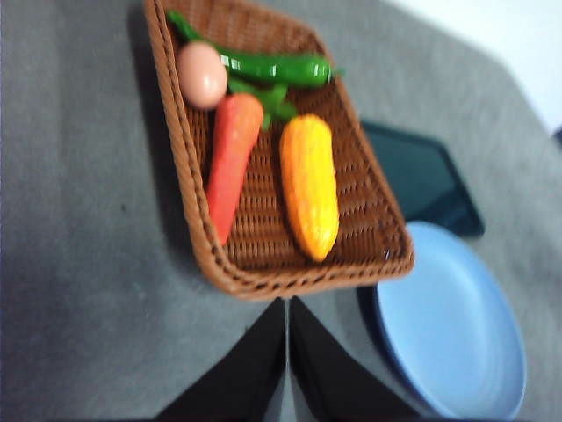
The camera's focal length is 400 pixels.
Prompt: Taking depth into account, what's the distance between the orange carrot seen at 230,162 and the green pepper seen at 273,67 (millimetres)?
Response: It's about 138 mm.

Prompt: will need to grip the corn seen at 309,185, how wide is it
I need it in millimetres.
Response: That'd be about 46 mm.

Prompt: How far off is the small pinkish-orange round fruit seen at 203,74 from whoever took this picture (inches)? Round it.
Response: That's 13 in.

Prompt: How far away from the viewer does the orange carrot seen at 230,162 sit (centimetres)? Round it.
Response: It's roughly 31 cm from the lens.

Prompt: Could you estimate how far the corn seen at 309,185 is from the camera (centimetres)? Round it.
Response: It's roughly 33 cm from the lens.

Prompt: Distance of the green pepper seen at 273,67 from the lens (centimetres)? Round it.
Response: Looks like 39 cm.

